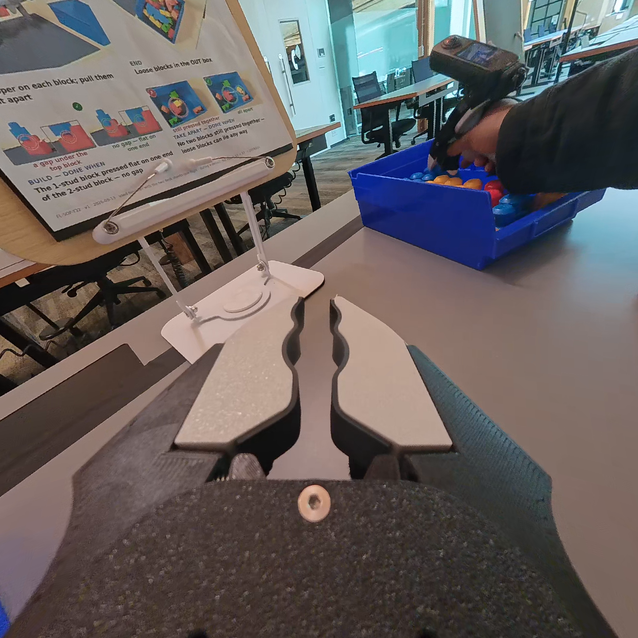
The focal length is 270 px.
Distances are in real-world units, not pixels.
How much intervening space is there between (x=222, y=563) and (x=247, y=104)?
16.32 inches

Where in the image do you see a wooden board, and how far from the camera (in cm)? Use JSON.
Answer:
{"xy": [271, 86], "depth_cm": 34.4}

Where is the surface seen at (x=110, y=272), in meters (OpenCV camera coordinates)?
(-2.230, -0.496, 2.863)

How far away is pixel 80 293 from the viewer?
2.607 metres

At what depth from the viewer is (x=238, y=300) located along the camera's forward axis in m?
0.401

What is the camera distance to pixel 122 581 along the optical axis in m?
0.040

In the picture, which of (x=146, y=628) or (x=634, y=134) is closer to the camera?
(x=146, y=628)

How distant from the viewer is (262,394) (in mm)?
75

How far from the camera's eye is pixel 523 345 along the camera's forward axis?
0.247 meters

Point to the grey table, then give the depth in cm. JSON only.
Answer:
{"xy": [483, 345], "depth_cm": 25.7}

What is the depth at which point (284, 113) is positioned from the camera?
35.7 cm

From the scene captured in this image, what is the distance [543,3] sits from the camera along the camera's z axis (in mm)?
4534

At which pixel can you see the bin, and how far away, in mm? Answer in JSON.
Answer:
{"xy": [431, 214], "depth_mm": 359}

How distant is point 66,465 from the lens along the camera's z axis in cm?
26.1

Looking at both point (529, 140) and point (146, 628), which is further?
point (529, 140)

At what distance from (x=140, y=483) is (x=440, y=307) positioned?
316 mm

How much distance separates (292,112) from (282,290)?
592.1 cm

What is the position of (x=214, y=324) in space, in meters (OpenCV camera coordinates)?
(-0.149, 0.008, 0.381)

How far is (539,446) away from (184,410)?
0.228 meters
